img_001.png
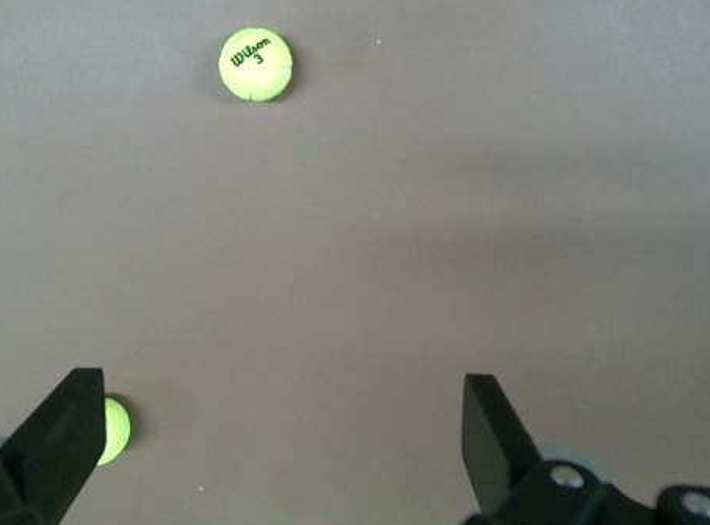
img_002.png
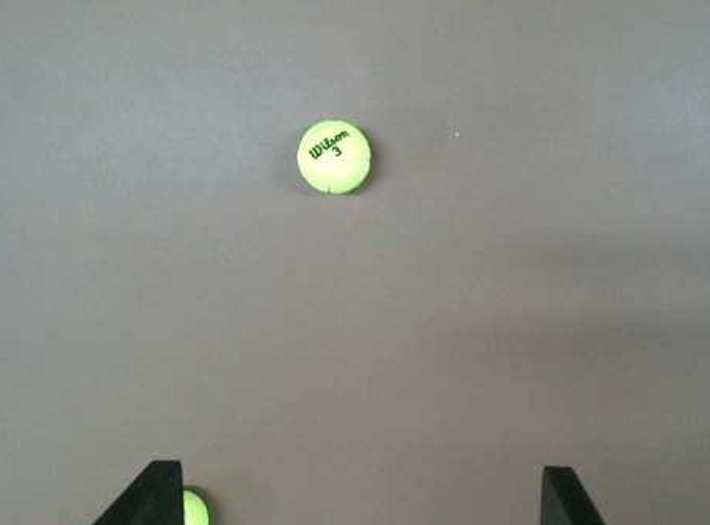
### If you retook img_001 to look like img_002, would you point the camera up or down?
up

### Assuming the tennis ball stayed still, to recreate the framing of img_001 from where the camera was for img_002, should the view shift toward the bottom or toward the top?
toward the bottom

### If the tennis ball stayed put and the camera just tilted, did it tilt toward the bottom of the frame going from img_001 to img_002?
no

